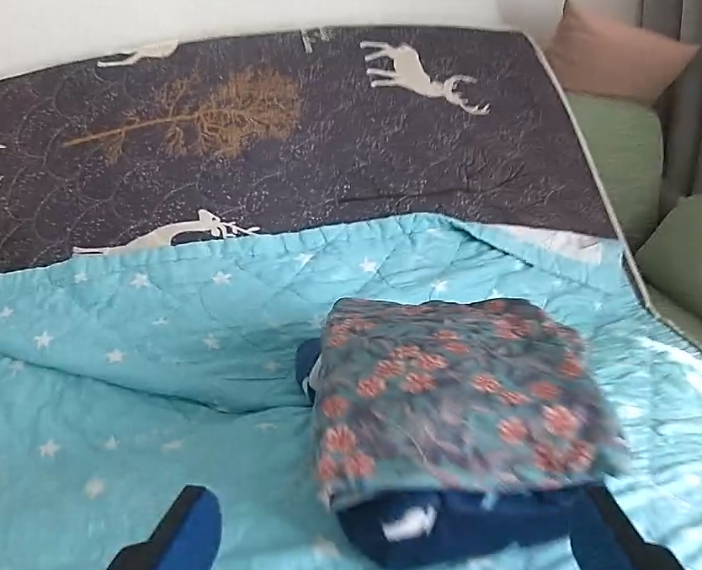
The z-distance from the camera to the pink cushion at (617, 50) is 103.1 cm.
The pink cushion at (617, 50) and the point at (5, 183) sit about 132.5 cm from each other.
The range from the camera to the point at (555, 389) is 33.5 cm.
